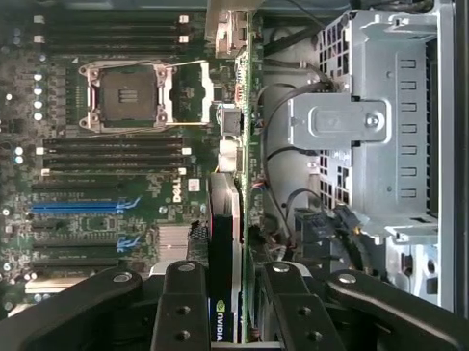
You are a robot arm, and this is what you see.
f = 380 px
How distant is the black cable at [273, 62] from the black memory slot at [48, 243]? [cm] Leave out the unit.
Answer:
30.9
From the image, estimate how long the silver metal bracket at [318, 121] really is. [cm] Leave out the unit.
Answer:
8.6
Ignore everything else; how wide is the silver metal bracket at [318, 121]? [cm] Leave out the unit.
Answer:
4.8
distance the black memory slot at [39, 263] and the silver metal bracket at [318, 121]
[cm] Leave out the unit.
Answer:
32.0
